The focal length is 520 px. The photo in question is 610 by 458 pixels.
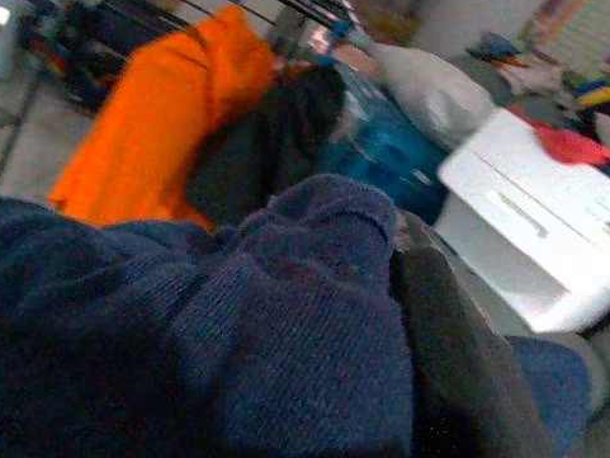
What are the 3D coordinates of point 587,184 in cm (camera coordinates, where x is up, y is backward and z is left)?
(7.7, -88.7, -48.8)

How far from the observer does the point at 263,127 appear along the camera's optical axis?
84.5 cm

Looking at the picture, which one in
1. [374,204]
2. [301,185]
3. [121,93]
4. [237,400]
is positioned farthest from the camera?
[121,93]

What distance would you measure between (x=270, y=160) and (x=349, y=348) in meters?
0.822

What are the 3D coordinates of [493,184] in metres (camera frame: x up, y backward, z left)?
(0.082, -0.942, -0.346)

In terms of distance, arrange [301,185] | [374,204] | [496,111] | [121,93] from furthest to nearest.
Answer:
[496,111]
[121,93]
[301,185]
[374,204]

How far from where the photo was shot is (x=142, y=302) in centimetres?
7.1

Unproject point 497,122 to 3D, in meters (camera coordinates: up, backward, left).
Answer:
(0.203, -0.973, -0.366)

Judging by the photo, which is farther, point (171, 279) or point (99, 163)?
point (99, 163)

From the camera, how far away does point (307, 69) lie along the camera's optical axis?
87.3cm

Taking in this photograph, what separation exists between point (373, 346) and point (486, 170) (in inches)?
37.77

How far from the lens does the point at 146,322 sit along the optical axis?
0.069 m

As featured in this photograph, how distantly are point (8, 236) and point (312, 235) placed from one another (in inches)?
2.26

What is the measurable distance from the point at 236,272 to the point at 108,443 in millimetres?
26

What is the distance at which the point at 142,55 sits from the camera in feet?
2.287

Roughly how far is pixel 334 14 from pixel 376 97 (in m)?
0.374

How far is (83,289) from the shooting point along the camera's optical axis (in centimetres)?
7.7

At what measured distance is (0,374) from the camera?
7.4 cm

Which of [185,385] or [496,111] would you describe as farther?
[496,111]

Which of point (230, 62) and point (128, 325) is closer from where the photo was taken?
point (128, 325)

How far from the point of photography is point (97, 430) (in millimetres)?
65

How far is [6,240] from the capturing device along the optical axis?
0.309ft

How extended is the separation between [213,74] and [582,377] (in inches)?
30.76
